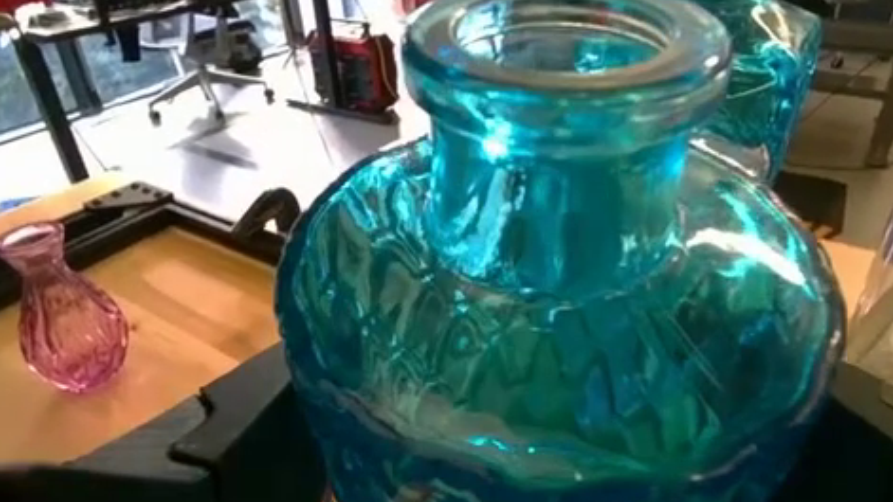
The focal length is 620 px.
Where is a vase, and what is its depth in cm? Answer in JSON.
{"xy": [71, 319], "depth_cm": 38.3}
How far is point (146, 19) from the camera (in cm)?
203.7
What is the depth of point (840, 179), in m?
2.429
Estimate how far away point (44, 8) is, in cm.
202.9
